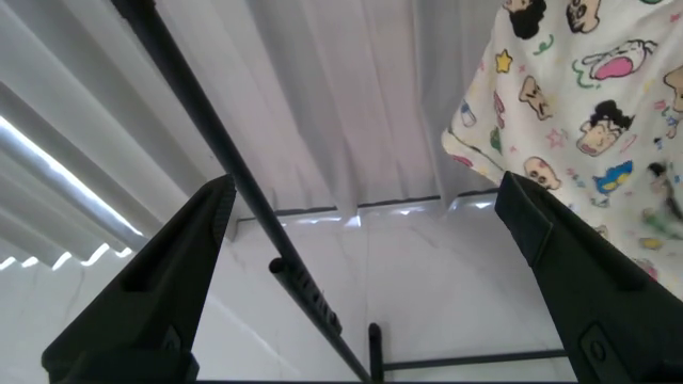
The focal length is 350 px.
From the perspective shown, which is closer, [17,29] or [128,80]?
[17,29]

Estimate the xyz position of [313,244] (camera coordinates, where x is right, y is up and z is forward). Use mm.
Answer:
(-108, -197, 1391)

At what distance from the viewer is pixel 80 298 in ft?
4.868

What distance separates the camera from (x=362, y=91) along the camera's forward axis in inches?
41.47

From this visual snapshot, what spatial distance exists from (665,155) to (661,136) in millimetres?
28

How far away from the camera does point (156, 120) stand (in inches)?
44.14

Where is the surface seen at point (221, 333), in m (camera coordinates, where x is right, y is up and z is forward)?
(-0.426, -0.493, 1.231)

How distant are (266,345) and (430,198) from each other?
31.73 inches

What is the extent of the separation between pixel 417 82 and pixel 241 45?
499 millimetres

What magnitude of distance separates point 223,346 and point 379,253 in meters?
0.639

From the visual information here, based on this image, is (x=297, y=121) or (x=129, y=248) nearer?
(x=297, y=121)

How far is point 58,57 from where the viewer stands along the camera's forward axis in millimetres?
866

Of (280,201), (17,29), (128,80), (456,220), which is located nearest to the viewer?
(17,29)

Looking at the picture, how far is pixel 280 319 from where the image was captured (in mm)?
1214

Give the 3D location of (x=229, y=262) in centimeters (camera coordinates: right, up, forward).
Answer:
(-45.7, -27.8, 142.9)

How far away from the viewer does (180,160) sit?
1.236 metres

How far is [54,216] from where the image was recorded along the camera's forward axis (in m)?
1.431

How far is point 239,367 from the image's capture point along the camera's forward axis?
1135 millimetres

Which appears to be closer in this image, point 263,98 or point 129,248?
point 263,98

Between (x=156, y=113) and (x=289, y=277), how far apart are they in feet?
2.995

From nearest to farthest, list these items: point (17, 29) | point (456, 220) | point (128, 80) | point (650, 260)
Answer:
point (650, 260) < point (17, 29) < point (128, 80) < point (456, 220)

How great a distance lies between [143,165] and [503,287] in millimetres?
1274

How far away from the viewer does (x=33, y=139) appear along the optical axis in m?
1.088
